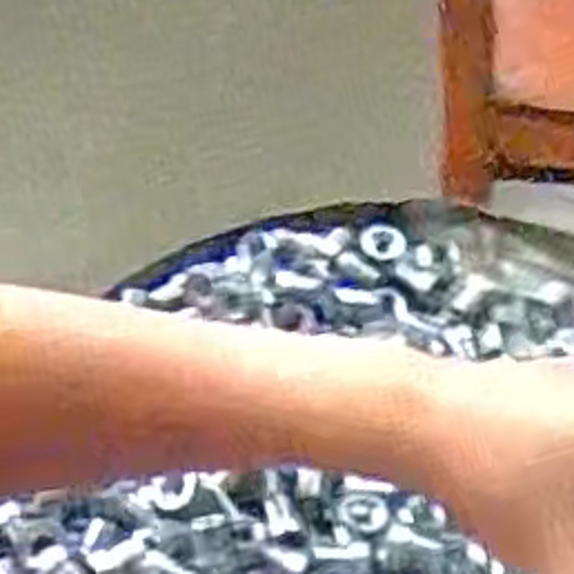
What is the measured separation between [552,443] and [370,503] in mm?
200

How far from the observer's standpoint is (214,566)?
53.1 cm

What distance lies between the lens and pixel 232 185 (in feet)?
2.355

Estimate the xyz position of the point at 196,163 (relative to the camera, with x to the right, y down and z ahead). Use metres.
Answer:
(-0.048, -0.066, 0.688)

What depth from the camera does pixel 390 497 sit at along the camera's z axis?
1.882ft

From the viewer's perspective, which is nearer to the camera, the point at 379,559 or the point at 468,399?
the point at 468,399

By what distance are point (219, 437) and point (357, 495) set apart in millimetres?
218

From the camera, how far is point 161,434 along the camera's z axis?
369mm

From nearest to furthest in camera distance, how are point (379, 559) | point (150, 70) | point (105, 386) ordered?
point (105, 386)
point (379, 559)
point (150, 70)

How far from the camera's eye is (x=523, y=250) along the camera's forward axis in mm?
710

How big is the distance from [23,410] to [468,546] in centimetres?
24.9

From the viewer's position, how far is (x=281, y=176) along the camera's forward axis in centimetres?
70.2

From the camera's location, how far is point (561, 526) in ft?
1.264

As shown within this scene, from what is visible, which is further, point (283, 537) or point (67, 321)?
point (283, 537)

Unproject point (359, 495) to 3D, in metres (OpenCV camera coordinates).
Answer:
(0.033, 0.094, 0.576)

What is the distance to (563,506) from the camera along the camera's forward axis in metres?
0.383

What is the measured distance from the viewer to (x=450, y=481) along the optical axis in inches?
14.92

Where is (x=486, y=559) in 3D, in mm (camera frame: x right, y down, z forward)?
(86, 118, 549)

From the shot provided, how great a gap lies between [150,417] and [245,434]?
0.028m

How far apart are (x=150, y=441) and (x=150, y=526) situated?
17.6 cm

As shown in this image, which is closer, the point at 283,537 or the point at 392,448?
the point at 392,448

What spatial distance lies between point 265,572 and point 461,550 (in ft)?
0.277

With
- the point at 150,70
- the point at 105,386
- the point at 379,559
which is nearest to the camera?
the point at 105,386
